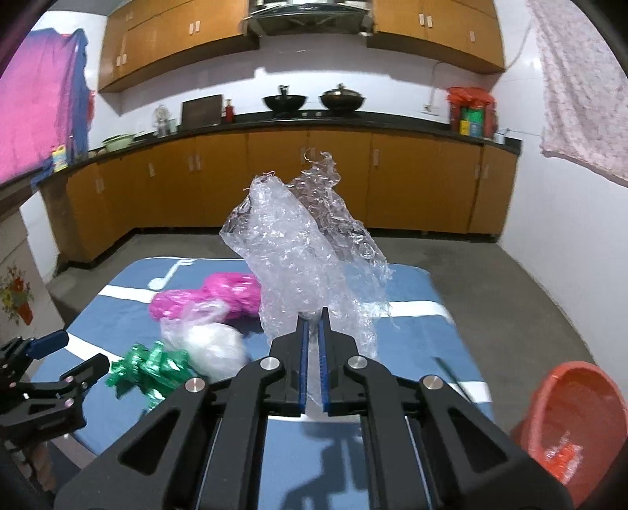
Query: What distance is the spot at pixel (342, 397) from the camera at (feet)?
Result: 0.2 ft
Query: Give the 3D distance separating the spot at pixel (342, 397) and the spot at pixel (261, 105). Use feet.
Result: 6.8 ft
Query: Find the depth of the spot at pixel (139, 151). Use feet.
Result: 4.4 ft
Query: What depth would a depth sensor at the camera report for the spot at pixel (505, 262) (feet)?
Result: 4.3 ft
Query: Taking 10 ft as the threshold, is the spot at pixel (161, 182) beyond it from the camera? Write 1 for yes and 0 for no.
Result: 0
Query: Work out how far the spot at pixel (216, 131) is from the camera's viewpoint. Use feet.
Result: 4.2 ft
